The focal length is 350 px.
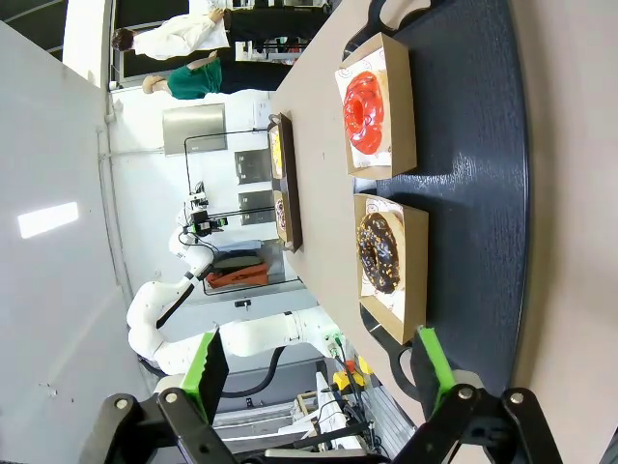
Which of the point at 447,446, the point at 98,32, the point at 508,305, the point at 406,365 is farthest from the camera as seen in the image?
the point at 98,32

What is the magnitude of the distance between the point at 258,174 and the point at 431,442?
14.087 feet

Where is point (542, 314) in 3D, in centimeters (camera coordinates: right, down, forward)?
(15.8, 5.2, 20.3)

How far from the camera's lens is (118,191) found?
3.870 meters

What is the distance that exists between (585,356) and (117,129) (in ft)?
15.366

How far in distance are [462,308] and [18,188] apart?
8.912 ft

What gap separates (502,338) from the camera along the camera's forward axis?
24.0 centimetres

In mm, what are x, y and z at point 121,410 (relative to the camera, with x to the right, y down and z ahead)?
(-57, 51, 85)

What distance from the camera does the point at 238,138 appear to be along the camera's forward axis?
4113mm

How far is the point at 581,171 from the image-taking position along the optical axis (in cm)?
15.9

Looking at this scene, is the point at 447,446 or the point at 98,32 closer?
the point at 447,446

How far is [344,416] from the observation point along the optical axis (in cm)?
110.5

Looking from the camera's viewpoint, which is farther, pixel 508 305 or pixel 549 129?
pixel 508 305

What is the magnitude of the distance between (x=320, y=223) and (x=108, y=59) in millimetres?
4387

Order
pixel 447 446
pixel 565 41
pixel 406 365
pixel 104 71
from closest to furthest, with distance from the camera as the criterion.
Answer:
pixel 447 446 → pixel 565 41 → pixel 406 365 → pixel 104 71

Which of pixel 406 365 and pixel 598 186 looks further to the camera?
pixel 406 365

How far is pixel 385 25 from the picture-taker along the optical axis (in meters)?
0.320

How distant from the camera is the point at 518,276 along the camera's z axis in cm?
21.9

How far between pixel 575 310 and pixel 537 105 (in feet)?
0.434

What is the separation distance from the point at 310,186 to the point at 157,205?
376.0cm

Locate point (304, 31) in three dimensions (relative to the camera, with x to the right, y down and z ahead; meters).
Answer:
(-0.061, -1.420, 2.102)

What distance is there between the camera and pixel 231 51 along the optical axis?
264.1 centimetres

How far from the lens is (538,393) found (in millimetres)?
205
